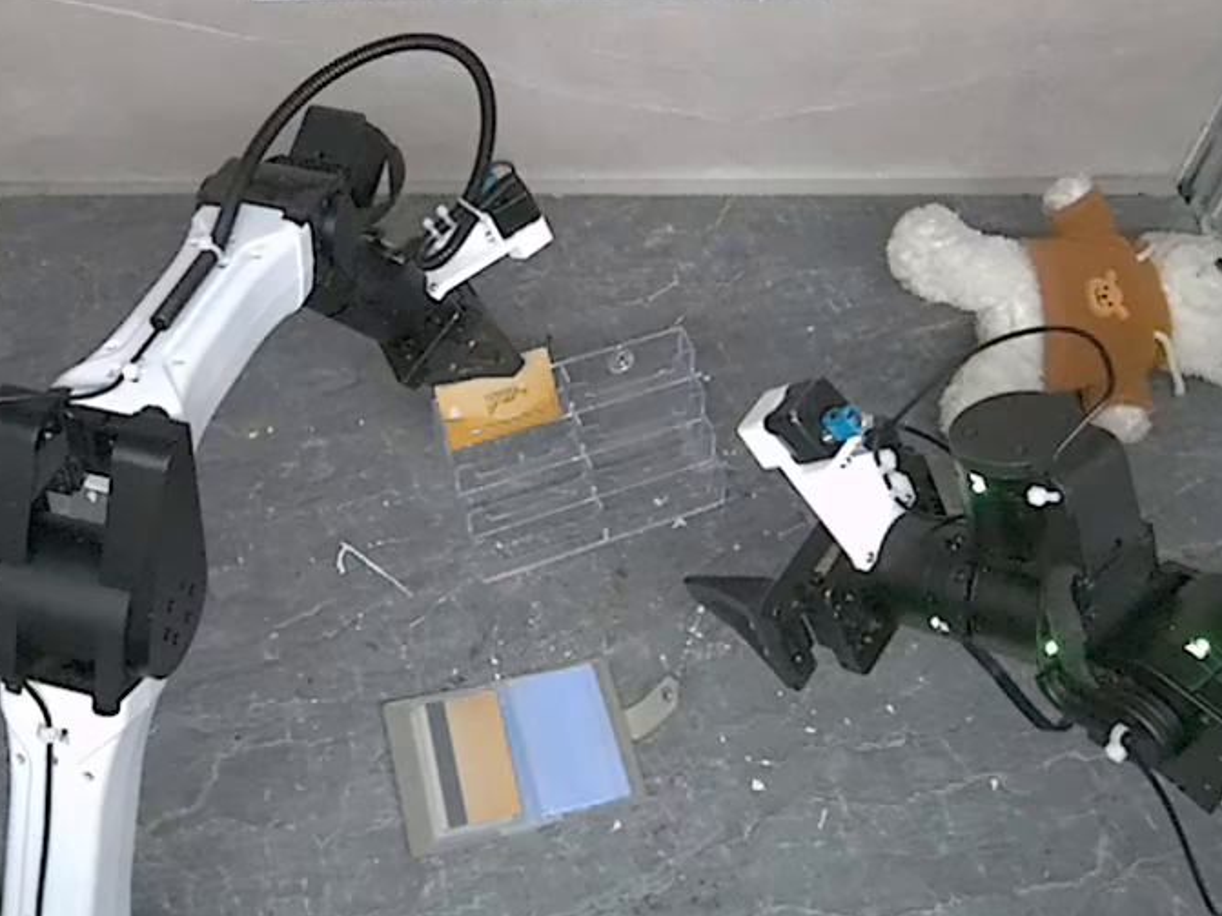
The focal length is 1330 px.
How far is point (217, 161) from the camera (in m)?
1.256
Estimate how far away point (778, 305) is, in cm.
115.1
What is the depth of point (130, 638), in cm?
58.6
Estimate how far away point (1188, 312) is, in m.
1.048
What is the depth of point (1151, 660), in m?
0.529
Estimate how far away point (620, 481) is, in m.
1.007
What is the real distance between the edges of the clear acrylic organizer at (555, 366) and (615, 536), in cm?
13.8
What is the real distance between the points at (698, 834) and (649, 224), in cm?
54.5
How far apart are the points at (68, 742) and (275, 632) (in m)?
0.352
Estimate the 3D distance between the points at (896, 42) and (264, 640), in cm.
72.1
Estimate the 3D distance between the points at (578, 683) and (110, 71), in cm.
65.8
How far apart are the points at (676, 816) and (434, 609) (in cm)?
22.2
